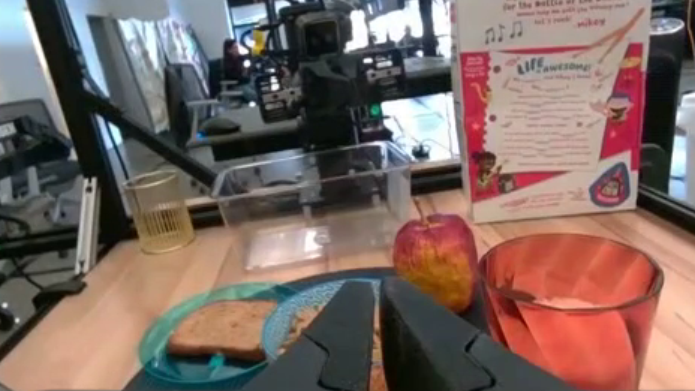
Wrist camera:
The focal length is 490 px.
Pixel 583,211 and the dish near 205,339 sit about 462mm from each other.
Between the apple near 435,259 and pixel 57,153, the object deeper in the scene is pixel 57,153.
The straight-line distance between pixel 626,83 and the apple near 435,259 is 323mm.
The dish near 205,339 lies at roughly 430mm from the camera.
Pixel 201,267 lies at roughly 622mm from the camera.
